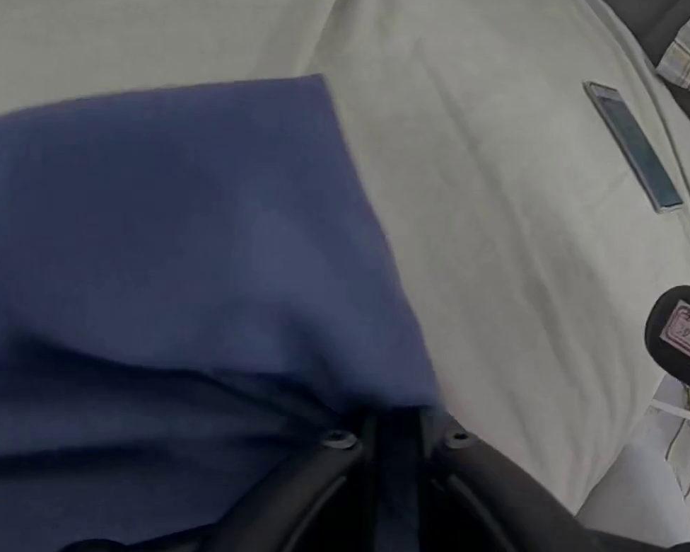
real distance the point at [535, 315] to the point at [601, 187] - 16.5 centimeters
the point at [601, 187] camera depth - 27.7 centimeters
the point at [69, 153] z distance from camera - 12.3 centimeters
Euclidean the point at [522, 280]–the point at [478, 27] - 24.7 centimeters
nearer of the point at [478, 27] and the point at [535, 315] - The point at [535, 315]
